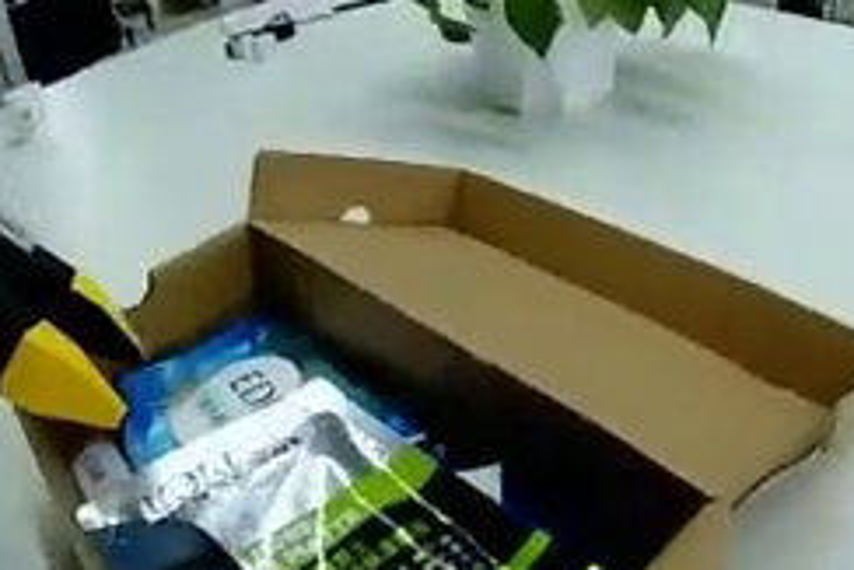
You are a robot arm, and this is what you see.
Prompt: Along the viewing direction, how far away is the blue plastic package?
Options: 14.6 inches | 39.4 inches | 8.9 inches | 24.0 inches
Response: 14.6 inches

